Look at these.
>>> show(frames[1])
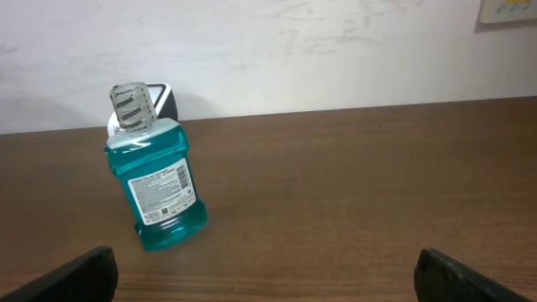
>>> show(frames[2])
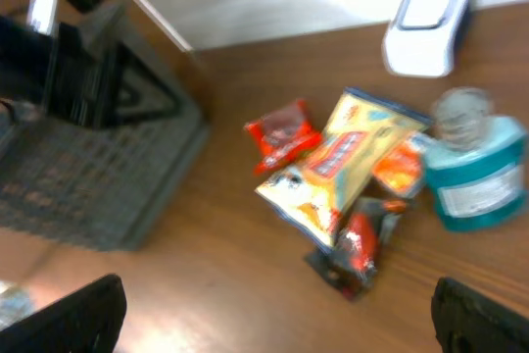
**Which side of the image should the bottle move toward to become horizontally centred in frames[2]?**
left

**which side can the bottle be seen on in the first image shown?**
left

